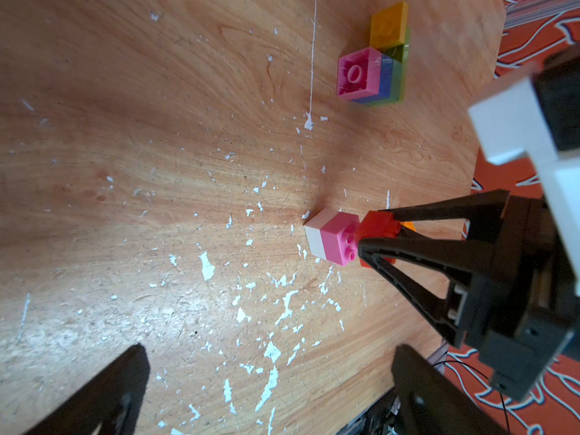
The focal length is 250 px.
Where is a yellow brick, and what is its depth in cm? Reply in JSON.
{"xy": [389, 19], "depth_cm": 23.6}
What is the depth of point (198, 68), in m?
0.152
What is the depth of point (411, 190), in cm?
36.3
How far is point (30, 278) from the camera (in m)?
0.118
